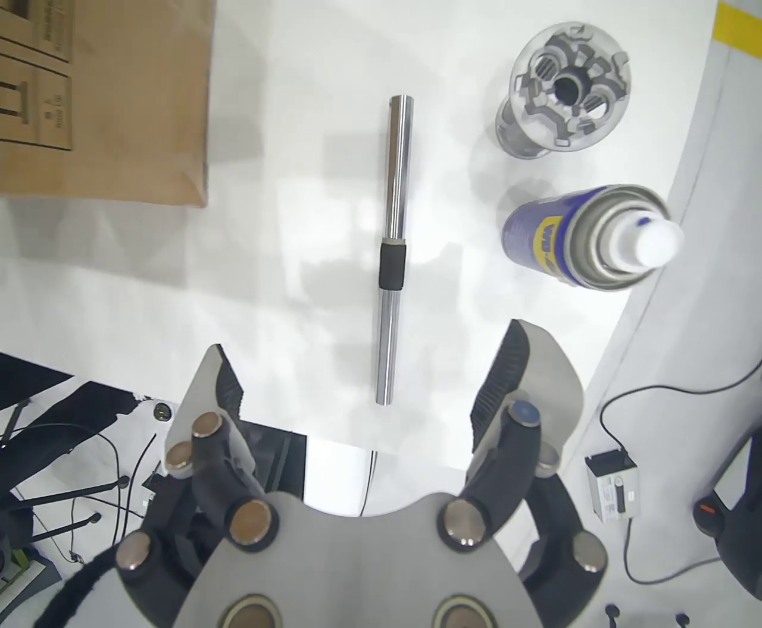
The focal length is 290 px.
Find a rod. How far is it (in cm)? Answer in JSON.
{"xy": [400, 105], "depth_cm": 18.2}
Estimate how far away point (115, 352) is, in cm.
29.8
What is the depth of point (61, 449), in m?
0.736
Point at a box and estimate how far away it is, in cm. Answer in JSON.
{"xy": [104, 85], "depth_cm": 13.2}
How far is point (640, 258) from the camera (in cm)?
9.4
